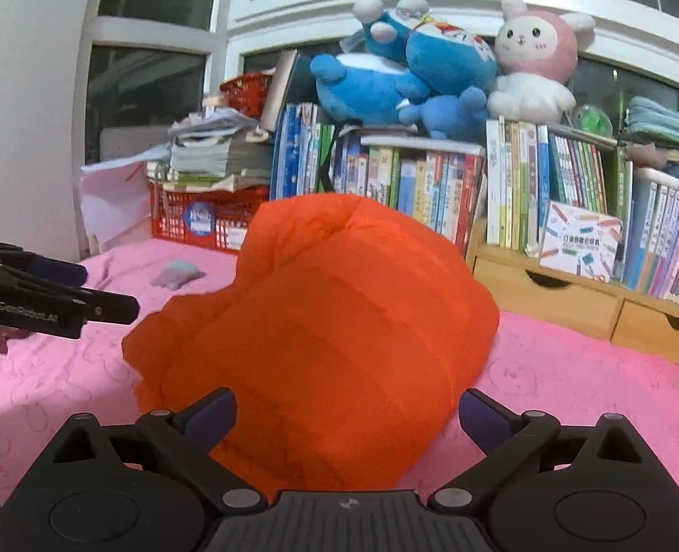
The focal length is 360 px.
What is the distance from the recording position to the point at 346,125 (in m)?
0.58

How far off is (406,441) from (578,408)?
23.8 cm

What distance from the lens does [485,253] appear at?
50.4 centimetres

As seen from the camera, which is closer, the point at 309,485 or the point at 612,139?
the point at 309,485

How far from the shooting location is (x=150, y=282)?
0.53 meters

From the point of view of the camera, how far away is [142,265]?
60.8 cm

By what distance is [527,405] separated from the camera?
1.002ft

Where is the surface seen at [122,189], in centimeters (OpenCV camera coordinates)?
(-50.1, -21.0, 71.8)

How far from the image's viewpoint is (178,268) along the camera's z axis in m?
0.55

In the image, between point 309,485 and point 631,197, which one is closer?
point 309,485

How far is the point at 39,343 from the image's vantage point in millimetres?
332

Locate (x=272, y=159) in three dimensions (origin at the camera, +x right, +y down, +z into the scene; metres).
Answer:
(-0.126, -0.220, 0.654)

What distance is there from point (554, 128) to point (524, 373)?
0.38 meters

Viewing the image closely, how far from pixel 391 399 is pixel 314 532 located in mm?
156

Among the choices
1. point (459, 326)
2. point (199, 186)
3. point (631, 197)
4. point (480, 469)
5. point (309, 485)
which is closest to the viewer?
point (480, 469)

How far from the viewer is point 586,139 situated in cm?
43.4

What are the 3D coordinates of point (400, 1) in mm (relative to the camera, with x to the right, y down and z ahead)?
(105, -510, 522)

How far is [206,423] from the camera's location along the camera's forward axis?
3.93 inches

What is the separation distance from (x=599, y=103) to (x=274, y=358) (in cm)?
70.4

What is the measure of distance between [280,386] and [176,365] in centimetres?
7.6

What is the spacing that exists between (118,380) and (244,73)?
2.895 feet

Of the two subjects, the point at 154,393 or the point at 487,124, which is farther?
the point at 487,124

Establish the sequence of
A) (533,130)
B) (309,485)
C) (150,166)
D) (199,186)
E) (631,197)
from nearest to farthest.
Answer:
(309,485) < (631,197) < (533,130) < (199,186) < (150,166)
